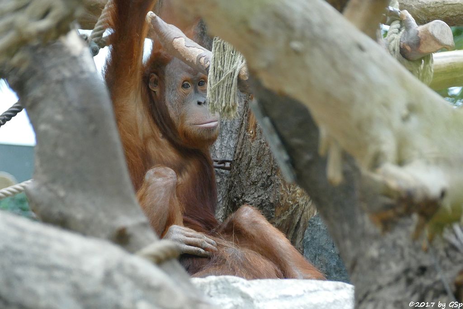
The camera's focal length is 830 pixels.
The depth at the tree trunk at x=81, y=151 is 1.28 meters.
Seen from the camera, of the twisted rope loop at x=410, y=65 and the cut branch stub at x=184, y=45 the further one is the cut branch stub.
Along the optical axis, the thick rope at x=224, y=79 is offset behind the spot at x=106, y=121 by 0.87 meters.
The range from the camera to the spot at x=236, y=246 is 2.33 meters.
